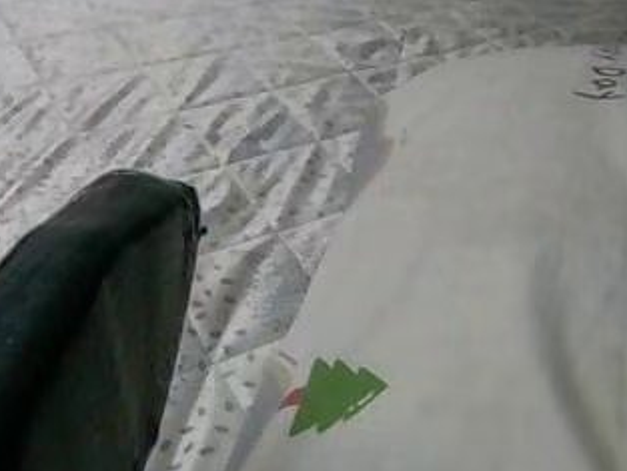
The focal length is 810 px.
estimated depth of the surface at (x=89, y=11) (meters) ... 0.935
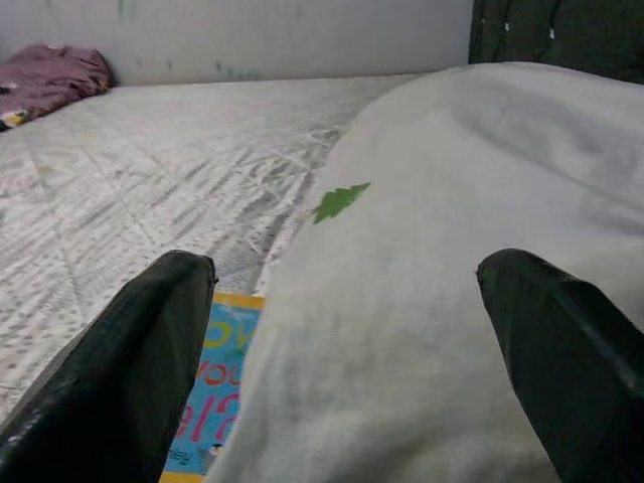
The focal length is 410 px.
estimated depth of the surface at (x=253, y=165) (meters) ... 0.732
